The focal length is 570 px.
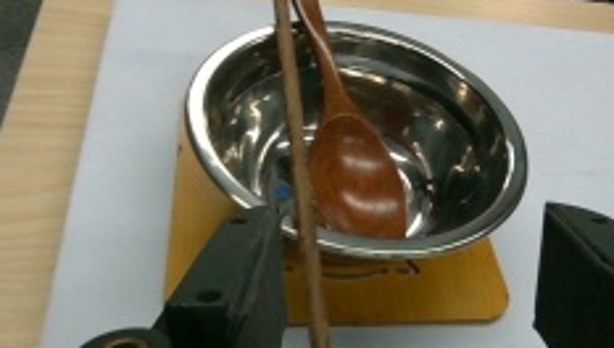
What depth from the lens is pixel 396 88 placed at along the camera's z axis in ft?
0.905

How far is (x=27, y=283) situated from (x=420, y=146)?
0.178 m

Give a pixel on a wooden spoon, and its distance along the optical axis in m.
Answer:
(349,159), 0.243 m

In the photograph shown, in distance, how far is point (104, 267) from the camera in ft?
0.741

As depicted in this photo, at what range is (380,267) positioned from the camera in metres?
0.235

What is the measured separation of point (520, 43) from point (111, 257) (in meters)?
0.300

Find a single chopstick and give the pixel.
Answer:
[304, 233]

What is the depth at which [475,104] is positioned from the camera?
25.3cm

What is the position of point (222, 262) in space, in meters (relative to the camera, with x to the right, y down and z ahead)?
(-0.012, 0.013, 0.083)

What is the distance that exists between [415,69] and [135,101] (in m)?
0.138

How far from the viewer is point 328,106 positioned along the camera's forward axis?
0.254 meters

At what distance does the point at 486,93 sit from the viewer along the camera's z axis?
0.252 m

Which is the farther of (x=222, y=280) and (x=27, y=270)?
(x=27, y=270)

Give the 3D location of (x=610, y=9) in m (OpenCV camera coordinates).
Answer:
(0.277, -0.151, 0.503)

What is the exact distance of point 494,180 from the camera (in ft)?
0.734

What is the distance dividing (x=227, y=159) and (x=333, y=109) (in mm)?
52

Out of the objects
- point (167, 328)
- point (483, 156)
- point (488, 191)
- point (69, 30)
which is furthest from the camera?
point (69, 30)

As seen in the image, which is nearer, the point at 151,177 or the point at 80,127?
the point at 151,177

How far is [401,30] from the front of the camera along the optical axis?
0.377 m
